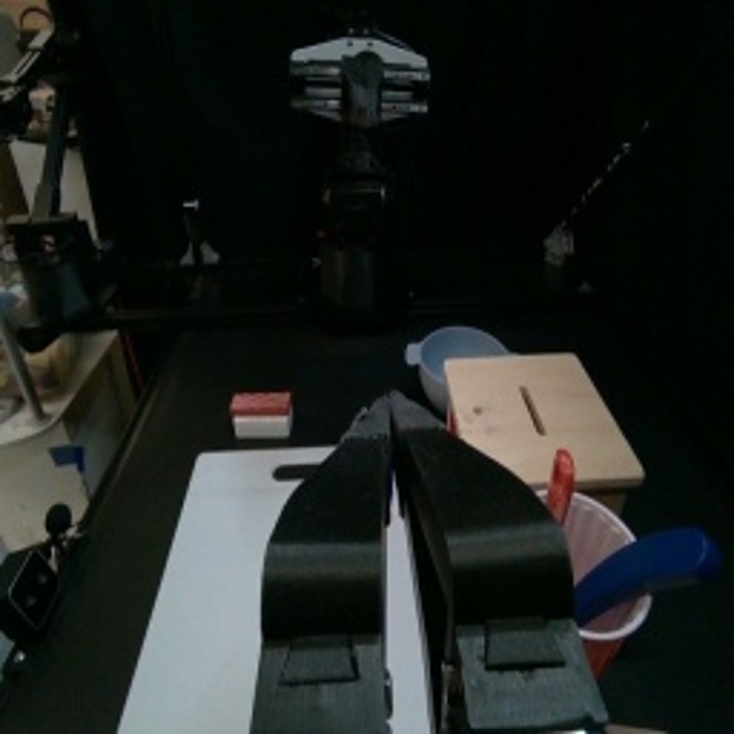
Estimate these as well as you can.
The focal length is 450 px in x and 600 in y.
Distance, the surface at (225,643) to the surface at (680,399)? Roughly 61.0 centimetres.
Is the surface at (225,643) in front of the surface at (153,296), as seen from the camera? Yes
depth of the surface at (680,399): It's 60.6 centimetres away.
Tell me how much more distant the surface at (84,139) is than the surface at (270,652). About 72.7 centimetres.
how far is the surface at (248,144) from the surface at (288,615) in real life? My estimate is 85.2 centimetres.
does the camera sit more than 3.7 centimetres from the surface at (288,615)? Yes
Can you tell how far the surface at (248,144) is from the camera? I'd estimate 82.4 centimetres.
